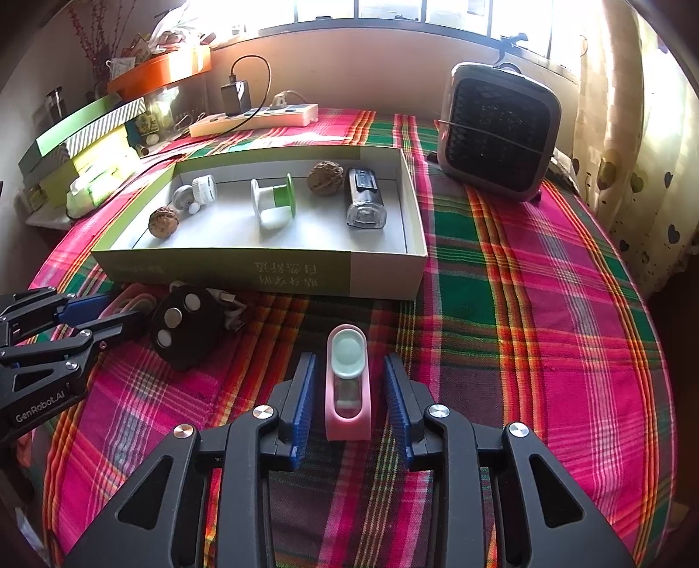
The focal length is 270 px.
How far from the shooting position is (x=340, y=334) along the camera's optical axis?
0.115 m

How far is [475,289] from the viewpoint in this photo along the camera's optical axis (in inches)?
6.21

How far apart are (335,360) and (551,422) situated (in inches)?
4.80

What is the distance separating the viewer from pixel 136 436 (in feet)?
0.312

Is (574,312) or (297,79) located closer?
(574,312)

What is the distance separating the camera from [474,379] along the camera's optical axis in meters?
0.121

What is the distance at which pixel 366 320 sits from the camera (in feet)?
0.473

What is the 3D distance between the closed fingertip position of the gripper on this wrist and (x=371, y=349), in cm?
1.4

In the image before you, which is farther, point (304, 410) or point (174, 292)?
point (174, 292)

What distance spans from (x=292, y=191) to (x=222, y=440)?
6.39 inches

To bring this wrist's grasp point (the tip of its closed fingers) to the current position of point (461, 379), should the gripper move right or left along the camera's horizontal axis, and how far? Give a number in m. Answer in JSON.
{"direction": "right", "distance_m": 0.056}

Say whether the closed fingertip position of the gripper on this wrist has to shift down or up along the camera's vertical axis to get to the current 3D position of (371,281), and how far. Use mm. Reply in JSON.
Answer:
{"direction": "up", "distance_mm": 43}

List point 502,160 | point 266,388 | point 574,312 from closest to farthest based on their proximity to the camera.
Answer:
point 266,388 → point 574,312 → point 502,160

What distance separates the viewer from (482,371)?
0.123 meters

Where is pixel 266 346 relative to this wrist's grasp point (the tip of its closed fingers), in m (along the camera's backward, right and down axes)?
(-0.005, -0.043, -0.009)

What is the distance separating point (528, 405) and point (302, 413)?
115 millimetres

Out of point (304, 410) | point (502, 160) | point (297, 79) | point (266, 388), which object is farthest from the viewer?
point (297, 79)

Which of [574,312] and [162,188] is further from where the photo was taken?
[162,188]

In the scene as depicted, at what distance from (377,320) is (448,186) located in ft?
0.574

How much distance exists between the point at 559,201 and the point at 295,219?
32.3cm

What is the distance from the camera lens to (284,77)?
45.7 centimetres

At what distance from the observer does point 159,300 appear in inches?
5.89

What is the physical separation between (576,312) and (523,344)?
0.067 meters

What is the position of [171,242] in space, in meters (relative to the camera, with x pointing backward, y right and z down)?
(-0.186, -0.146, -0.042)

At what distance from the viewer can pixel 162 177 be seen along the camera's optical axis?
0.208 metres

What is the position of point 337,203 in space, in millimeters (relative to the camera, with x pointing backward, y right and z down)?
(-212, -8, -73)

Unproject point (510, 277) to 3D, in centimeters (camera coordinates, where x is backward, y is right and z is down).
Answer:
(-16.4, 11.5, -1.1)
